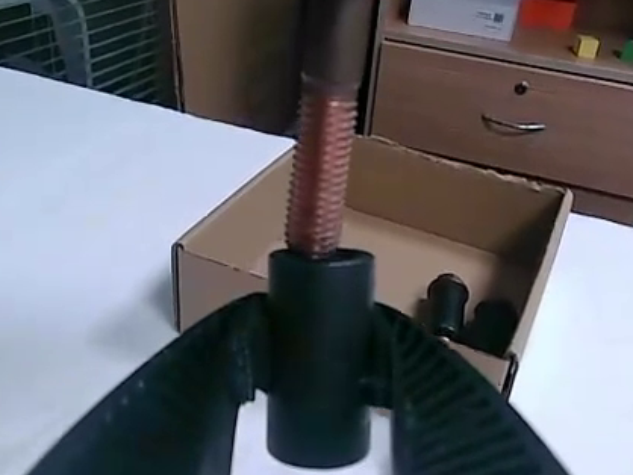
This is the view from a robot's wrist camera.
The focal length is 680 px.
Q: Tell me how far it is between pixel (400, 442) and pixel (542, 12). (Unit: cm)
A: 131.9 cm
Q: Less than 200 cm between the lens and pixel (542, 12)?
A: yep
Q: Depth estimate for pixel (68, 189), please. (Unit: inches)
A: 17.3 in
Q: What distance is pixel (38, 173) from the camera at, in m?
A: 0.453 m
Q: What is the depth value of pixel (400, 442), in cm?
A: 9.5 cm
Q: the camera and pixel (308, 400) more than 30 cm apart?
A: nope
